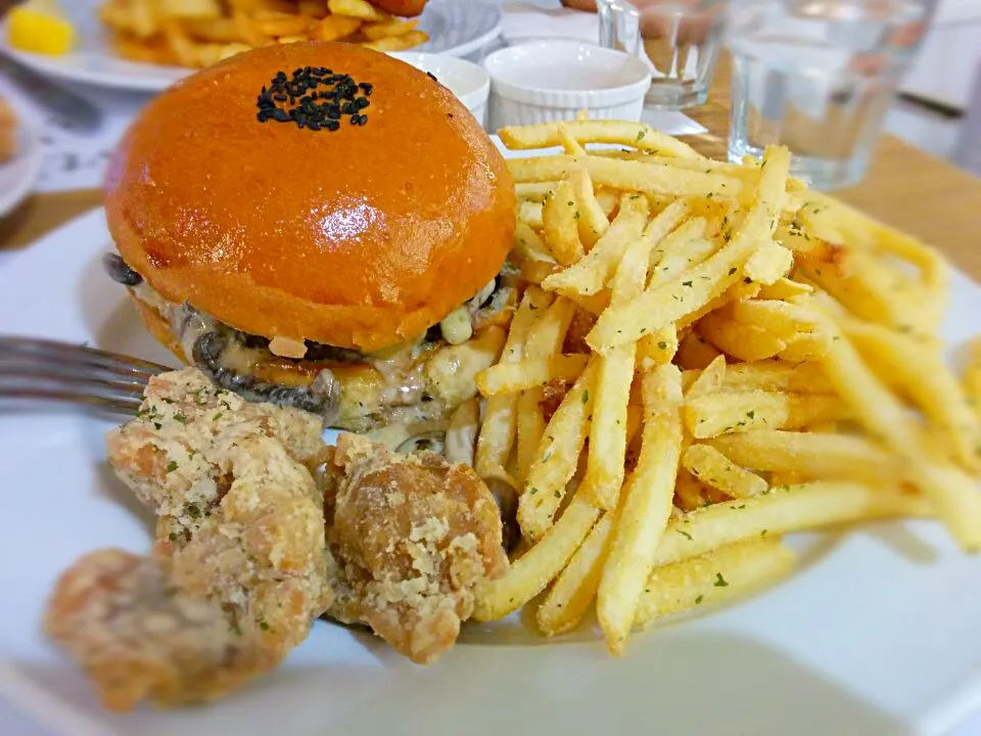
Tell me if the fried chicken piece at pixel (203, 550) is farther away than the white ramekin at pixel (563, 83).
No
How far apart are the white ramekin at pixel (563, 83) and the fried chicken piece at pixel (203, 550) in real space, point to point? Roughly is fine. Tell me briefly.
Close to 29 centimetres.
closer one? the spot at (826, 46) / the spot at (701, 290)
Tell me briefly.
The closer one is the spot at (826, 46).
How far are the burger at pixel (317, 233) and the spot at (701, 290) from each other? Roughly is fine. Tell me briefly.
Looks like 10 centimetres.
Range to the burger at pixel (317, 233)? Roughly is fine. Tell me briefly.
Maybe 27 centimetres.
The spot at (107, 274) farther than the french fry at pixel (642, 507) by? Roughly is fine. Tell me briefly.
The gap is 4 centimetres.
